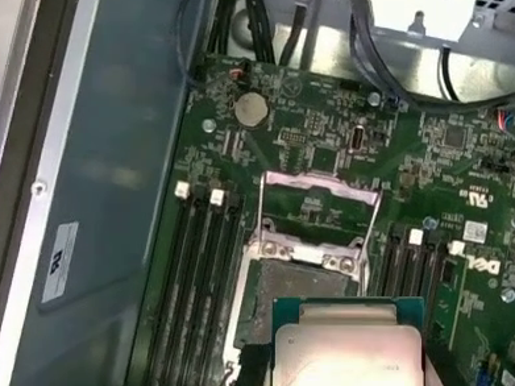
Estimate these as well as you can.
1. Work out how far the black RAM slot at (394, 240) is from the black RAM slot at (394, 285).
~2.7 cm
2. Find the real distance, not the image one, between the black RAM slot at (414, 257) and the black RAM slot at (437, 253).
~1.4 cm
